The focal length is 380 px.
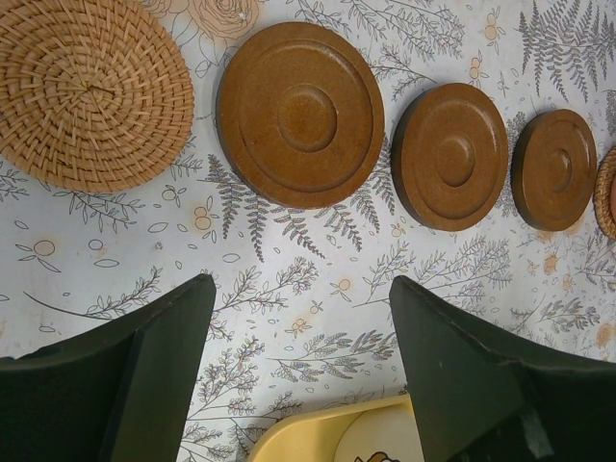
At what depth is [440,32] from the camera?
0.893ft

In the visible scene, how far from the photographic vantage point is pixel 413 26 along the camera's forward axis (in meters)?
0.26

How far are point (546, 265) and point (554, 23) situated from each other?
0.22 metres

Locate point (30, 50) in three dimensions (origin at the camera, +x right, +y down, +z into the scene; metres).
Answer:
(-0.127, -0.084, 0.168)

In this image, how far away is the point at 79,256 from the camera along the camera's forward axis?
190mm

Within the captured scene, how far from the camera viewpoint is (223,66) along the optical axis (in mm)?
210

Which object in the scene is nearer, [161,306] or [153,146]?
[161,306]

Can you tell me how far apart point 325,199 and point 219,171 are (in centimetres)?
6.6

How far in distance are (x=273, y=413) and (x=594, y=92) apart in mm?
412

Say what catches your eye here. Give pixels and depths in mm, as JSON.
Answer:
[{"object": "woven coaster", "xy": [91, 91], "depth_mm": 179}]

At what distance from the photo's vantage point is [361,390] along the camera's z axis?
0.915 feet

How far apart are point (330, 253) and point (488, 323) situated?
6.37 inches

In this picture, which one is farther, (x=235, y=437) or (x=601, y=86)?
(x=601, y=86)

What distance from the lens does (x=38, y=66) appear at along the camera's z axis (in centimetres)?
16.9

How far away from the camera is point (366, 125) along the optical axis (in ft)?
0.80

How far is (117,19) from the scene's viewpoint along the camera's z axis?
0.18 m

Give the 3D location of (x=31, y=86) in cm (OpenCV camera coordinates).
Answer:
(-12.7, -6.9, 16.8)
